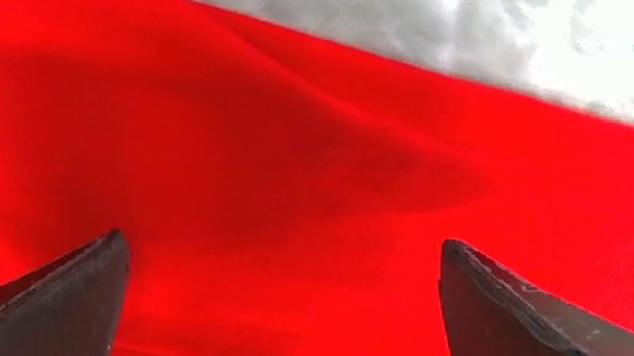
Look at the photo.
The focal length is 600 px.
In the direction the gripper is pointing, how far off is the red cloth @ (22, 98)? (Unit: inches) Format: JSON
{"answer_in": 0.7}

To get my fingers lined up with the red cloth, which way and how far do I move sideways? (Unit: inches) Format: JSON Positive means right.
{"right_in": -2.3}

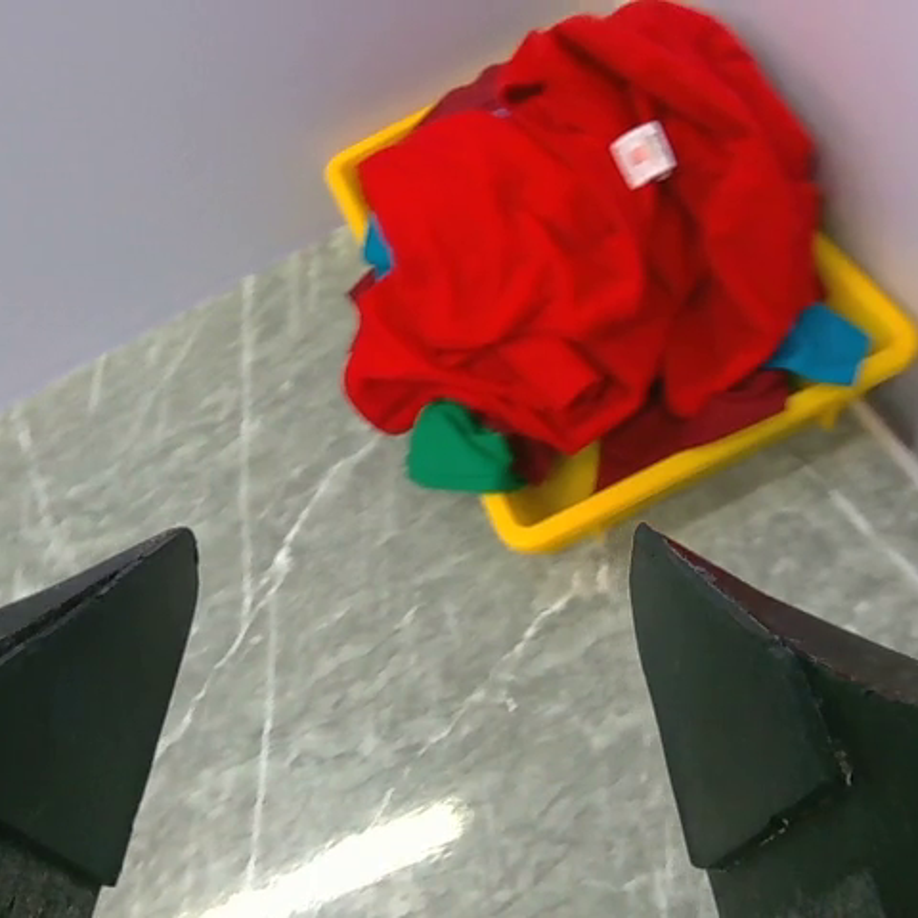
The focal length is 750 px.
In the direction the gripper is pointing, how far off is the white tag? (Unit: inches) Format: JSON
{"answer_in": 10.5}

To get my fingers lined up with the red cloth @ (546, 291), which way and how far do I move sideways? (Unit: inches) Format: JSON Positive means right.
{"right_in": 2.3}

